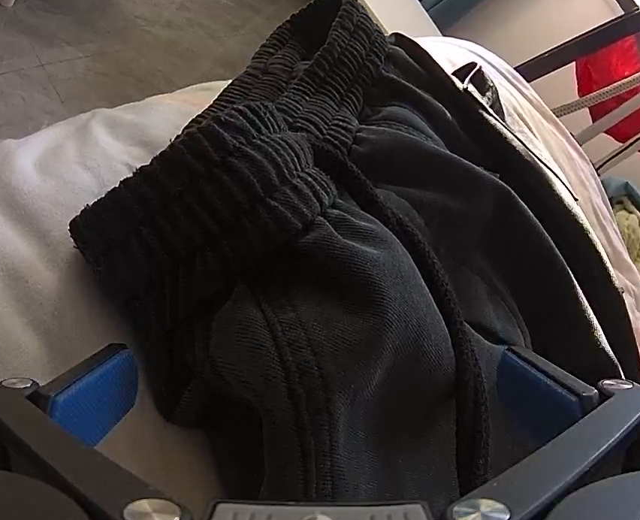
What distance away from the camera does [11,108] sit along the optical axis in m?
0.904

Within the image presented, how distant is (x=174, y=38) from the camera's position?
4.309 feet

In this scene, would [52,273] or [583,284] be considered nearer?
[52,273]

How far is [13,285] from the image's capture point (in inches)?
7.19

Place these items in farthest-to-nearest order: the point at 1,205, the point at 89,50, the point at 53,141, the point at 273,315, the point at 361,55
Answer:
the point at 89,50, the point at 361,55, the point at 53,141, the point at 1,205, the point at 273,315

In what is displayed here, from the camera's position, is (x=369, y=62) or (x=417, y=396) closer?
(x=417, y=396)

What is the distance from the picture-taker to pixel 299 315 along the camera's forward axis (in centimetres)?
17.8

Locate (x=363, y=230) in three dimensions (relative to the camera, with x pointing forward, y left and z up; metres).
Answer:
(0.204, -0.016, 0.011)

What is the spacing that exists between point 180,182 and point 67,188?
8.6 cm

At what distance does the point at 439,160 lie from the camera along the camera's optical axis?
1.067ft

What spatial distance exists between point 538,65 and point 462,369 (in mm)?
997

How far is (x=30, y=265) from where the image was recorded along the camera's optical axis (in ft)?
0.633

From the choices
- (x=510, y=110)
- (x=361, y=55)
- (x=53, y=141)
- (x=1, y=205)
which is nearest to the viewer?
(x=1, y=205)

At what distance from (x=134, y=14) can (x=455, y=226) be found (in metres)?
1.209

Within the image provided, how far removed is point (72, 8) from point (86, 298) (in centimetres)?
117.4

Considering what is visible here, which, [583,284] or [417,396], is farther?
[583,284]

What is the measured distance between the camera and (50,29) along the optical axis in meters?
1.036

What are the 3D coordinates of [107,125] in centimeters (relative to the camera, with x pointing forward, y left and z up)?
(28.3, 11.5, 7.1)

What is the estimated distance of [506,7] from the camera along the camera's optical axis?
1.694m

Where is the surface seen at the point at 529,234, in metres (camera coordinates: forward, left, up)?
(0.350, -0.137, 0.015)

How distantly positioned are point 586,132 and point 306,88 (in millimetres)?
1288

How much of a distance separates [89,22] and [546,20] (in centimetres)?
141.4

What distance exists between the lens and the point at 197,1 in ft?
4.734
